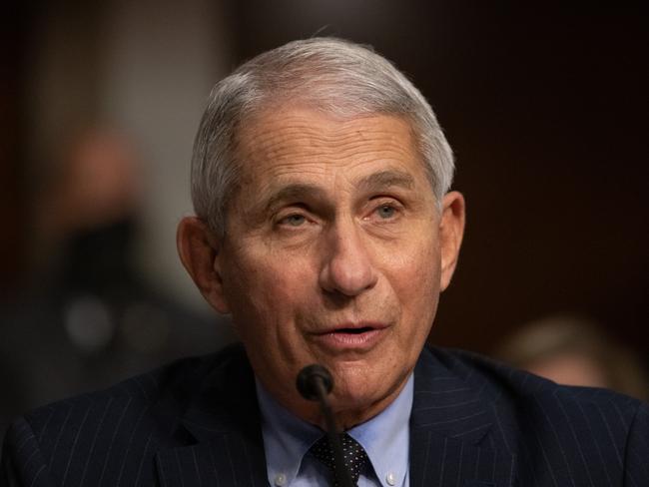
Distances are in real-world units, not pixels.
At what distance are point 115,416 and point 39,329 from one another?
12.0 ft

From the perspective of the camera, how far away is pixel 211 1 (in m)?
10.8

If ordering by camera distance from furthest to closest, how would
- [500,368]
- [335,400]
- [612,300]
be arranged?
1. [612,300]
2. [500,368]
3. [335,400]

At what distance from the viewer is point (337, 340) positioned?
4.36m

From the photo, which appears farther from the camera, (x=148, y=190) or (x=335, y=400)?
(x=148, y=190)

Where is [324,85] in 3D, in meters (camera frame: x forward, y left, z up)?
(4.55, 0.00, 0.29)

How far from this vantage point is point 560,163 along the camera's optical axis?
1005cm

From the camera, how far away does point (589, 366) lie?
658 centimetres

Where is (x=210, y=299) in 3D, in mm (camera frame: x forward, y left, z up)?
(4899, 222, -110)

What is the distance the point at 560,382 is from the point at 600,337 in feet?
1.36

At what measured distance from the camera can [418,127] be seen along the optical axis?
4.69 m

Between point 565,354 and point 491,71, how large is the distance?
365 cm

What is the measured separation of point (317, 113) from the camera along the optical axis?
4.52 meters

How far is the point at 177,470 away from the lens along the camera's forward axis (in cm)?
471

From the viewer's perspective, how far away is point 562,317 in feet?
26.9

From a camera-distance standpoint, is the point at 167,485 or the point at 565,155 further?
the point at 565,155

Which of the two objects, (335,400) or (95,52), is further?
(95,52)

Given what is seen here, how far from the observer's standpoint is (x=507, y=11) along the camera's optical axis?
10143 mm

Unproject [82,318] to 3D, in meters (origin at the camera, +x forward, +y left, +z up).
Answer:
(8.74, 0.84, -0.26)

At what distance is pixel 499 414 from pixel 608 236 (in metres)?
5.02

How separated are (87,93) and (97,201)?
5.24 feet

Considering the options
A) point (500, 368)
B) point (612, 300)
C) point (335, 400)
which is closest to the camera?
point (335, 400)

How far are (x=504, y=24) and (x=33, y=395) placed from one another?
9.30ft
